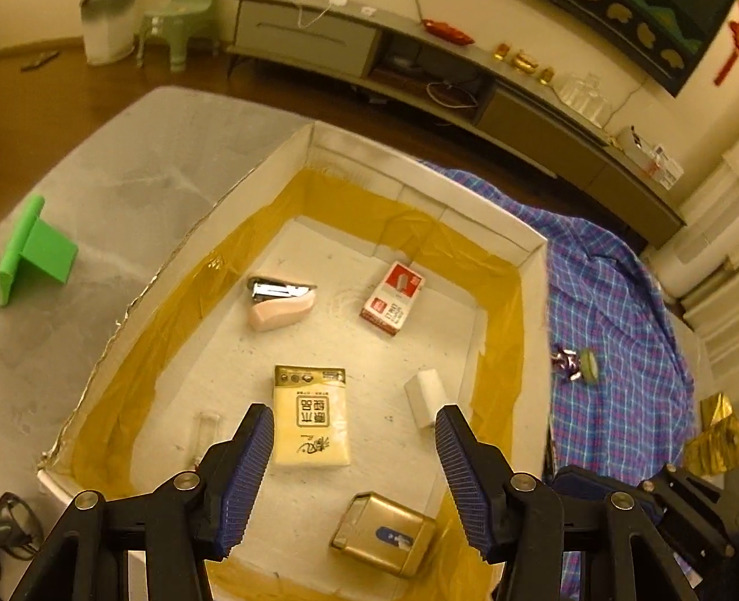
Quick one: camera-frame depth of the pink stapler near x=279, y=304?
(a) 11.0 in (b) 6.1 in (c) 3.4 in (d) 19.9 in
a
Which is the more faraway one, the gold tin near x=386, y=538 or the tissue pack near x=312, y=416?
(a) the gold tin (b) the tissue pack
b
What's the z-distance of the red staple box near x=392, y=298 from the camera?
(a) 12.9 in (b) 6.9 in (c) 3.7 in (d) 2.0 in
a
